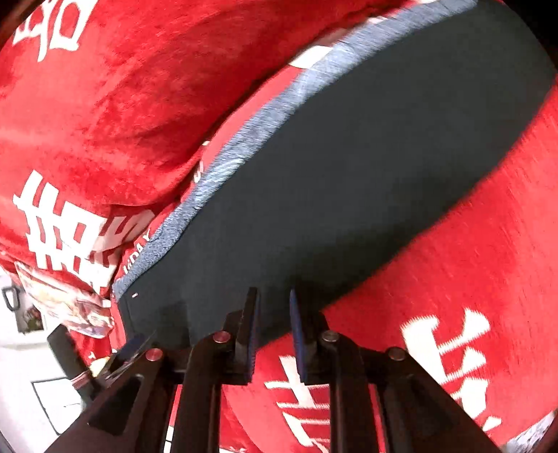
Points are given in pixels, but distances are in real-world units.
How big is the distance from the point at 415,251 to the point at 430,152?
6.5 centimetres

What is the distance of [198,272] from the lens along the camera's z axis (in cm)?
25.7

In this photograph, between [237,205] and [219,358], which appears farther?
[237,205]

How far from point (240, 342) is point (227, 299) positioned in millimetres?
160

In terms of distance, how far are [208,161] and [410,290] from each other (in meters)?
0.269

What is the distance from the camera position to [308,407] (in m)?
0.153

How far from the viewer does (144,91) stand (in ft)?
0.540

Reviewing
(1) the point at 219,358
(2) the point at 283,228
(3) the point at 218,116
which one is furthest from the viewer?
(3) the point at 218,116

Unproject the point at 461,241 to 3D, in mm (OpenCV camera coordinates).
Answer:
(110, 7, 100)

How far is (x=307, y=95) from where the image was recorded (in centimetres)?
16.2

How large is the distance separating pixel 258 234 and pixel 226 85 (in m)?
0.169

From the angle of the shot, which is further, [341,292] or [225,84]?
[225,84]

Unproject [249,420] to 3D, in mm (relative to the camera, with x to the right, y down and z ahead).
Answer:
(-34, 238, 195)

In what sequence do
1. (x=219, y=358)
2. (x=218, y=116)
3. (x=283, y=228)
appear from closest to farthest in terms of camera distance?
1. (x=219, y=358)
2. (x=283, y=228)
3. (x=218, y=116)

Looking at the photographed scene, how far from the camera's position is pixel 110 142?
0.655ft

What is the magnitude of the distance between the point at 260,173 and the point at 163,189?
0.636 ft

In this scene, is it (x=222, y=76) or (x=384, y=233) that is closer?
(x=384, y=233)

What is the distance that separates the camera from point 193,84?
0.610 feet

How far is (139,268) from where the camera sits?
1.052 ft

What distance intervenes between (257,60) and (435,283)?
0.252 metres

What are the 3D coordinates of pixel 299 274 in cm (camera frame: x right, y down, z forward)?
(1.6, 3.8, 17.1)

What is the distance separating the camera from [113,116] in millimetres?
169

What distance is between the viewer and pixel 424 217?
0.116 meters
